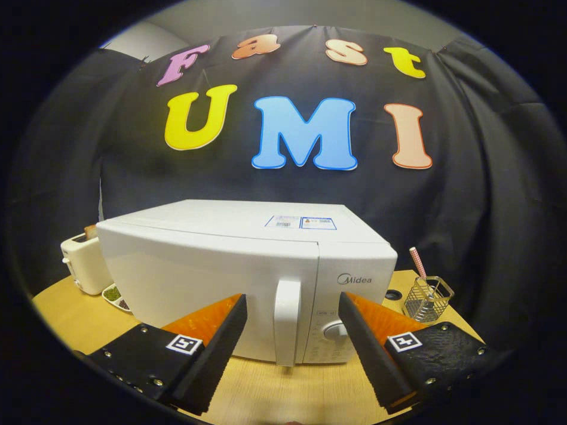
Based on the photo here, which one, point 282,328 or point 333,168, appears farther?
point 333,168

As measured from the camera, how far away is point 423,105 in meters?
0.485

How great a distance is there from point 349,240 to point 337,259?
0.096ft

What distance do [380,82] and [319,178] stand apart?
0.514 metres

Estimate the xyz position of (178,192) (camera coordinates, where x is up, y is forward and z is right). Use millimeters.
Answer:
(90, 665, -399)

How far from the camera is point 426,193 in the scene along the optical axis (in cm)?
53.4

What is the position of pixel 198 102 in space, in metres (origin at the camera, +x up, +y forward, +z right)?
(0.509, 0.616, -0.348)

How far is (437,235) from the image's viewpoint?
51.5cm

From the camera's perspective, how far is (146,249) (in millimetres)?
167

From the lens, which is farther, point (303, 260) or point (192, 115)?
point (192, 115)

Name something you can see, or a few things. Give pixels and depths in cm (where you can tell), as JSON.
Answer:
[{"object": "control dial", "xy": [334, 331], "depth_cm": 15.9}, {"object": "wooden table", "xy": [289, 391]}, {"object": "white toaster", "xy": [81, 262]}, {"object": "wire mesh holder", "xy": [428, 298]}, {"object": "white microwave", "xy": [218, 259], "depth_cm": 15.7}]

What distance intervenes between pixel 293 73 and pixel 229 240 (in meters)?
0.743

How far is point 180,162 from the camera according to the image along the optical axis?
2.132 feet

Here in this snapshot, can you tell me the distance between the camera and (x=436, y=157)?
0.500m

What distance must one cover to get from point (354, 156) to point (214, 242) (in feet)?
1.806

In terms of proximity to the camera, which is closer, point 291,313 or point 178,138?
point 291,313

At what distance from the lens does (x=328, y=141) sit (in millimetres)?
574

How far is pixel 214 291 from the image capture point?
167 mm
